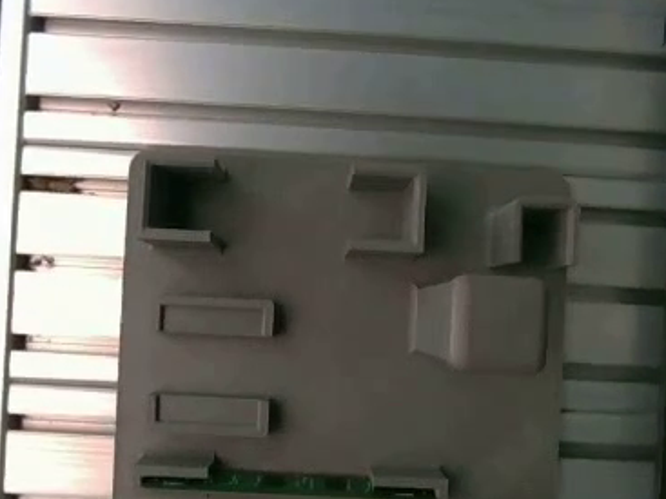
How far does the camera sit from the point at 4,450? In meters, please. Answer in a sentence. The distance from the camera to the point at 4,450 is 0.349 m.
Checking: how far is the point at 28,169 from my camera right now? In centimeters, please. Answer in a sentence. The point at 28,169 appears at a camera distance of 35.8 cm.
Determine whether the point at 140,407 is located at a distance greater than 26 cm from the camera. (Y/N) Y.
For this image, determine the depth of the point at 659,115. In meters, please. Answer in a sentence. The camera sees the point at 659,115 at a depth of 0.368 m.
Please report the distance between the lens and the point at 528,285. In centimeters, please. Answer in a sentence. The point at 528,285 is at a depth of 21.6 cm.
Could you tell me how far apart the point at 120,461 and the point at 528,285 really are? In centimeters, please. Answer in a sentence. The point at 120,461 and the point at 528,285 are 22.4 cm apart.
